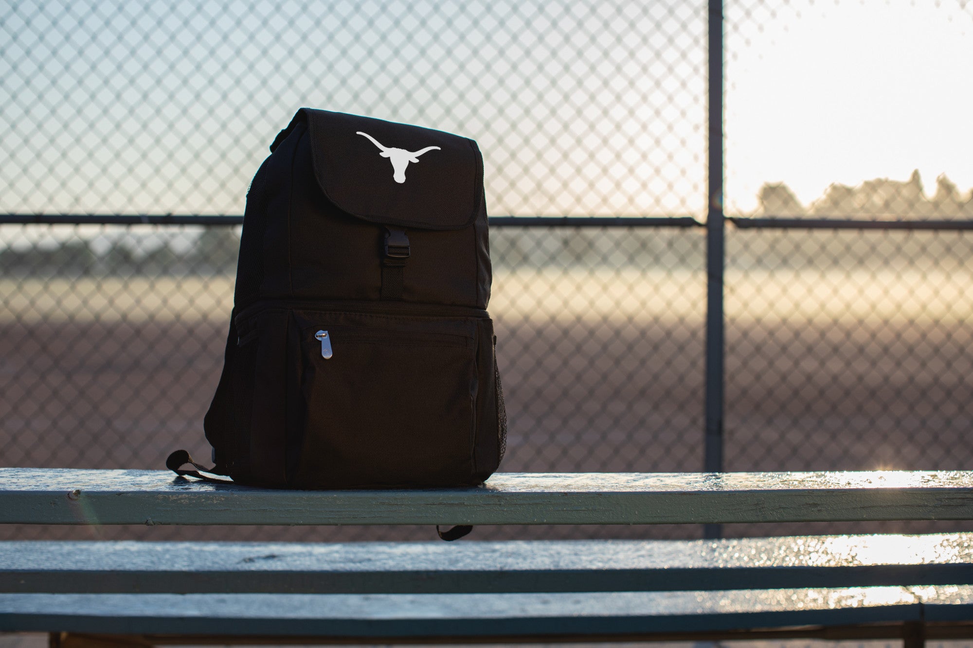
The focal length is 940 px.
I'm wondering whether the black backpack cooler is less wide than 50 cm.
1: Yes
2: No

1

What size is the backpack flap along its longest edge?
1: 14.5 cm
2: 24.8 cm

2

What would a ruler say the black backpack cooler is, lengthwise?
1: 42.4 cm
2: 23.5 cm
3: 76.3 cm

1

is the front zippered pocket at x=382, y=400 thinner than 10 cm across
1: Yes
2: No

2

